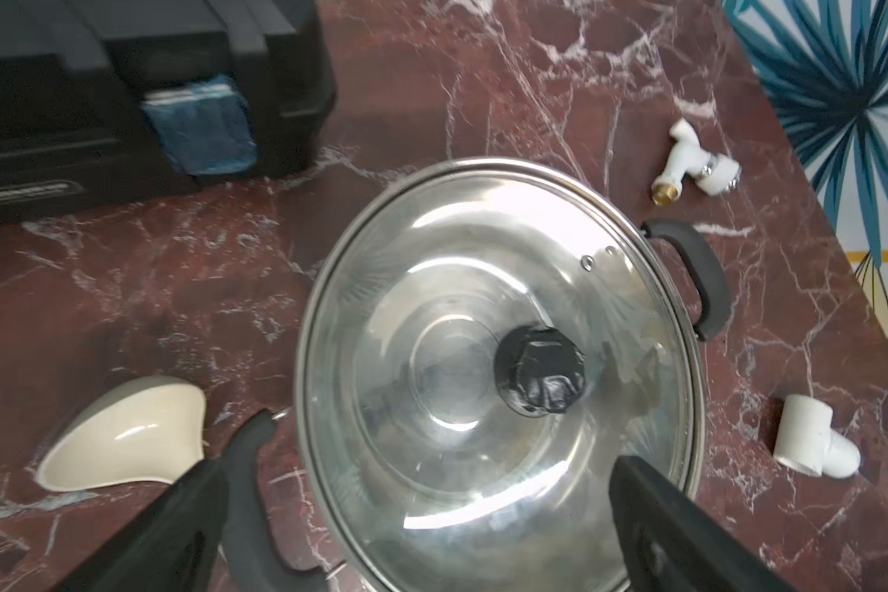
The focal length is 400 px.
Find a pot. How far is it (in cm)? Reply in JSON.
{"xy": [516, 358], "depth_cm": 20.4}
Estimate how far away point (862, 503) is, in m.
0.41
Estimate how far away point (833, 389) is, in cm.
44.0
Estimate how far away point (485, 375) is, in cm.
35.3
